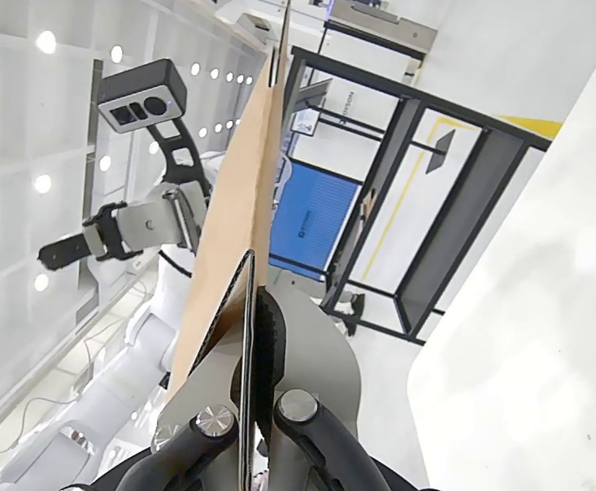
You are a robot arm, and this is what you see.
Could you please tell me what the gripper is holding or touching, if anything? The gripper is holding the edge of a piece of brown cardboard.
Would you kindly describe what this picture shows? A gripper with dark fingers grasps brown cardboard in a bright indoor space, with a white robot arm on the left and a dark metal frame and a blue panel in the background.
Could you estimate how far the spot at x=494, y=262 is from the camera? Its depth is about 547mm.
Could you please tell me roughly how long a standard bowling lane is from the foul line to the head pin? About 18 metres (60 feet)
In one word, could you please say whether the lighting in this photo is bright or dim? Bright
